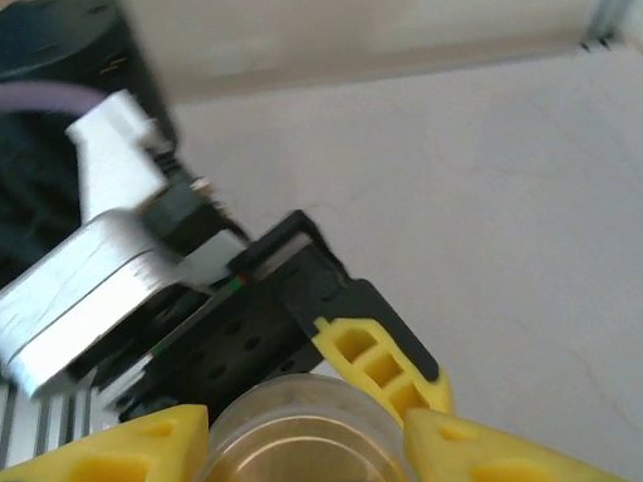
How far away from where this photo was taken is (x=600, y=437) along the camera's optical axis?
0.382 m

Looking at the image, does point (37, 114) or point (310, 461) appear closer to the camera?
point (310, 461)

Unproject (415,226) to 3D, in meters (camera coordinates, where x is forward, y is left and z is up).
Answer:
(0.506, -0.094, 0.014)

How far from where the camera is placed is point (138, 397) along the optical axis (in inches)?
6.39

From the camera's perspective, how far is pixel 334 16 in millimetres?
650

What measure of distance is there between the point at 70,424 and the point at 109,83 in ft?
1.074

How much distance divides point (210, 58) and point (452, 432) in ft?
2.162

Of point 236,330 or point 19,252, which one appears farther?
point 19,252

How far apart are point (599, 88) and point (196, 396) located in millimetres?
663

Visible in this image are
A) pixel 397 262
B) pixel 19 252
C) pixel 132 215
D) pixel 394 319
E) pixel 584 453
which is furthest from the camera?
pixel 397 262

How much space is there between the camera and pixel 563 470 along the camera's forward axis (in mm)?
68

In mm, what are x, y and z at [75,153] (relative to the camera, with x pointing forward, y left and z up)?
(170, 86, 31)

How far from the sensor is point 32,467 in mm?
67

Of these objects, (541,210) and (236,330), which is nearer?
(236,330)

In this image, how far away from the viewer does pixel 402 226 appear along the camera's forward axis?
1.659ft

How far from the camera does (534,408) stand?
0.395 metres

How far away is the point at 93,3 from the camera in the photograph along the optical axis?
0.174 meters

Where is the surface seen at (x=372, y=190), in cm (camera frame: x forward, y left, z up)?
(53.6, -5.4, 5.4)

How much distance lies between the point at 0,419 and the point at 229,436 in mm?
404

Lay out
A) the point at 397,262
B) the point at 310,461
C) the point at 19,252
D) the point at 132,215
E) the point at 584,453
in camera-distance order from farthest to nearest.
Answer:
1. the point at 397,262
2. the point at 584,453
3. the point at 19,252
4. the point at 132,215
5. the point at 310,461

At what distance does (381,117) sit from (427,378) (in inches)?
19.62

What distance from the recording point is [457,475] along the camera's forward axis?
2.64 inches

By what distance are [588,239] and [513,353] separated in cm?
15.8
